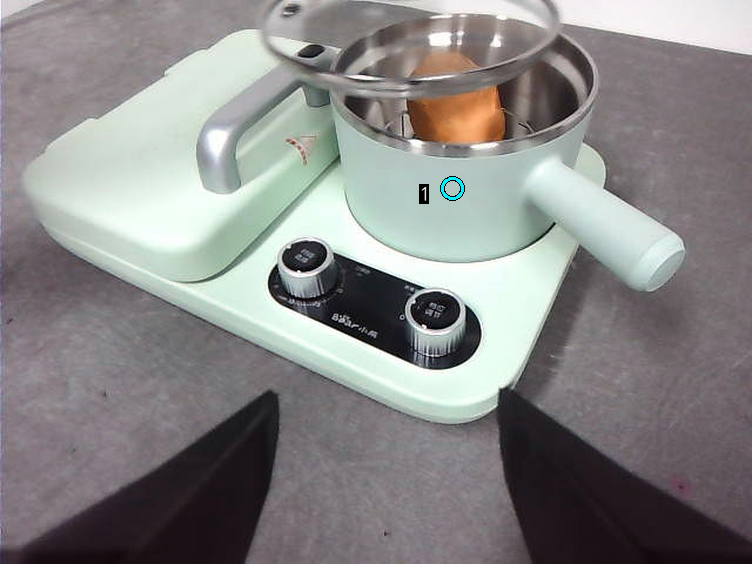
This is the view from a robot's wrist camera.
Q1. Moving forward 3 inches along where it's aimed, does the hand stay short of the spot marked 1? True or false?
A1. True.

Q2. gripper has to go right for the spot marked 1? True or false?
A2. True.

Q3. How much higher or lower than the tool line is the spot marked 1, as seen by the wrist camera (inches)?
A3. up by 0.6

